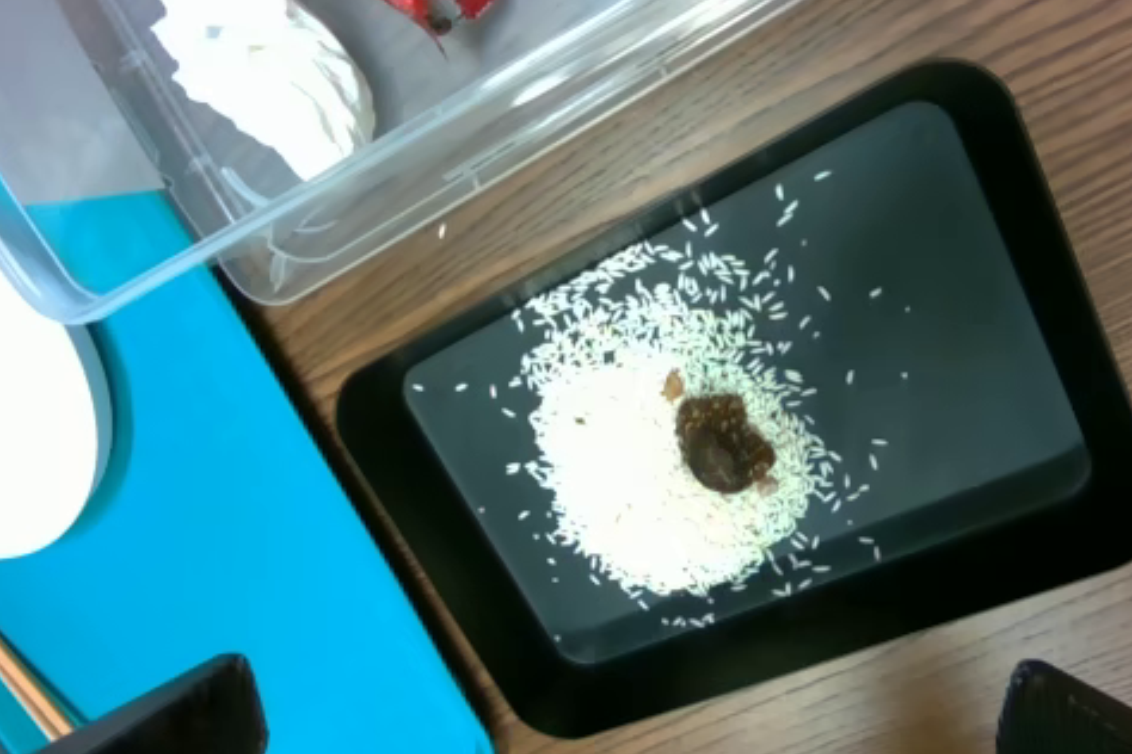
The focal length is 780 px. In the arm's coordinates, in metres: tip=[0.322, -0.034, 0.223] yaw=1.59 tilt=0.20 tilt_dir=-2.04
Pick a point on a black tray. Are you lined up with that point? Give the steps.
Black tray: at (1011, 507)
Where the gripper would land: (728, 318)
Offset right in the image ≈ 0.117 m
Offset up in the image ≈ -0.072 m
Image right, in the arm's axes = (cos(yaw), sin(yaw)) = (cos(1.59), sin(1.59)) = (-0.019, 1.000)
Image up, in the arm's axes = (-sin(yaw), cos(yaw)) = (-1.000, -0.019)
Move = offset right × image right + offset up × image up = 0.117 × (-0.019, 1.000) + (-0.072) × (-1.000, -0.019) = (0.070, 0.118) m
Goal = tip + move = (0.322, -0.034) + (0.070, 0.118) = (0.392, 0.084) m
Distance to move = √(0.070² + 0.118²) = 0.137 m
Lined up (within 0.02 m)? 0.137 ≥ 0.02, so no
